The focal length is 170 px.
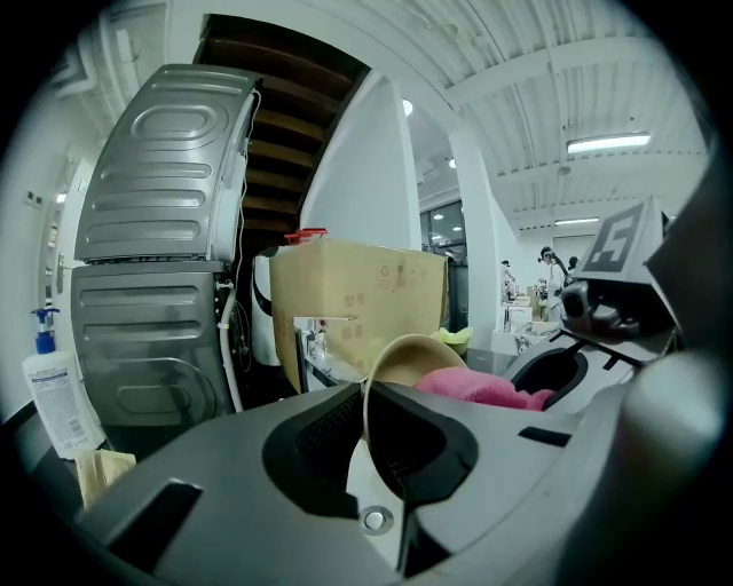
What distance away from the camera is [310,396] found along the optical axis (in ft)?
0.264

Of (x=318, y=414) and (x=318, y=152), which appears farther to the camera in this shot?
(x=318, y=152)

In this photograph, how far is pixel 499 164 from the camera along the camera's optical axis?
1.857m

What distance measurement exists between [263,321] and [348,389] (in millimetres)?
1194

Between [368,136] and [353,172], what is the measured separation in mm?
296

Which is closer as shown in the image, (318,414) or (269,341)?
(318,414)

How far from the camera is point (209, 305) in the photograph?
0.374 metres

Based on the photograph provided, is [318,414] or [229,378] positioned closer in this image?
[318,414]

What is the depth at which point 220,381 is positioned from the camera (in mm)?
385

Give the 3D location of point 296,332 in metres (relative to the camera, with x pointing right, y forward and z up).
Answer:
(-0.110, 0.257, -0.063)

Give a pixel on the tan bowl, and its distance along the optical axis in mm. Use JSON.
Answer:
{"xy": [404, 357], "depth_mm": 138}

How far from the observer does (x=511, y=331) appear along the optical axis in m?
0.860

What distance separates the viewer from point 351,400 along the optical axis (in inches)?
3.40

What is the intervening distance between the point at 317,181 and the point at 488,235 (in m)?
1.695

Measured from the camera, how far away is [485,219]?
1.214 metres

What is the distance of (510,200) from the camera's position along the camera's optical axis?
2728 millimetres

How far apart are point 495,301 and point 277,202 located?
2.247m

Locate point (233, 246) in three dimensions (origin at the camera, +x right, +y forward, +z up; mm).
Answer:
(-459, 499, 158)
